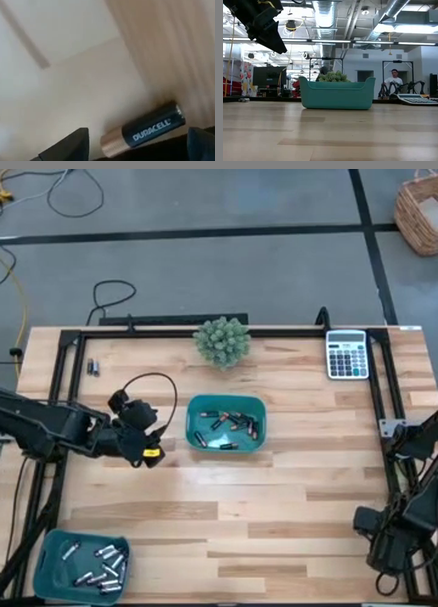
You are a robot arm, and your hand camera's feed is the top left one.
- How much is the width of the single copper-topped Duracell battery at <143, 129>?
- It's about 1.4cm across.
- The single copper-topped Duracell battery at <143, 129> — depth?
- 12.4cm, roughly.
